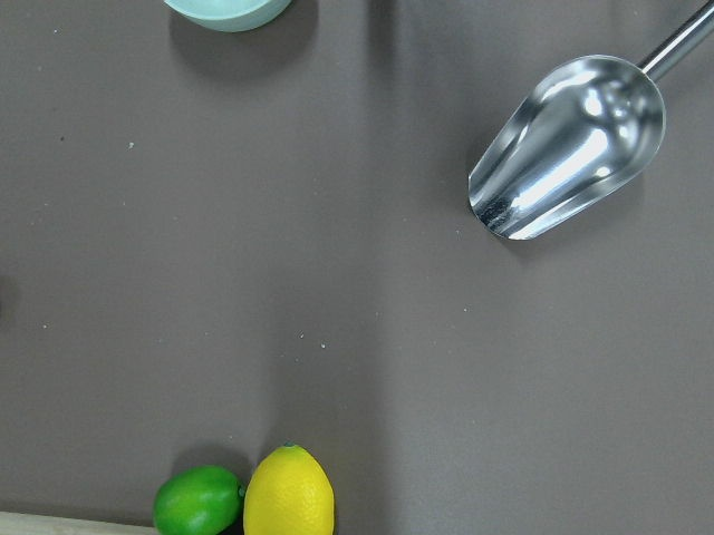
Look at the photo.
| deeper object, the spot at <105, 203> vs the spot at <674, 225> | The spot at <105, 203> |
| the spot at <459, 415> depth from viewpoint | 41 centimeters |
| direct distance the spot at <248, 223>–the spot at <591, 122> | 28 centimeters |
| nearer the camera, the spot at <591, 122> or the spot at <248, 223> | The spot at <591, 122> |
| the spot at <13, 278> depth estimate | 47 centimeters |
| depth at the spot at <206, 19> | 40 centimeters |
